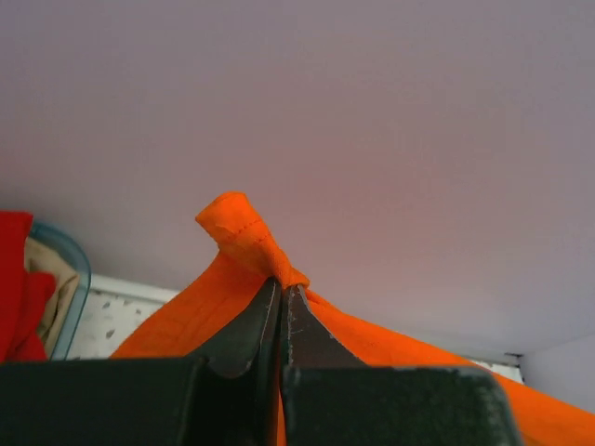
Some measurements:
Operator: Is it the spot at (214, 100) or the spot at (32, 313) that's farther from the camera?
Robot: the spot at (32, 313)
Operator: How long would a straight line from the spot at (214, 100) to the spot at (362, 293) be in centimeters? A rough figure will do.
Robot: around 38 cm
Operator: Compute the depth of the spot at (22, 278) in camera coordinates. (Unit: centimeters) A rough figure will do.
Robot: around 35 cm
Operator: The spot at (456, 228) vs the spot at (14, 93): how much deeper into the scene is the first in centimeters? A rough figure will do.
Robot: around 15 cm
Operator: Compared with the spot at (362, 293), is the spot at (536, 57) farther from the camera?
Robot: no
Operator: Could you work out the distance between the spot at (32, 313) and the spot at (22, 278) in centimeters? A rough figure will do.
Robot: around 4 cm
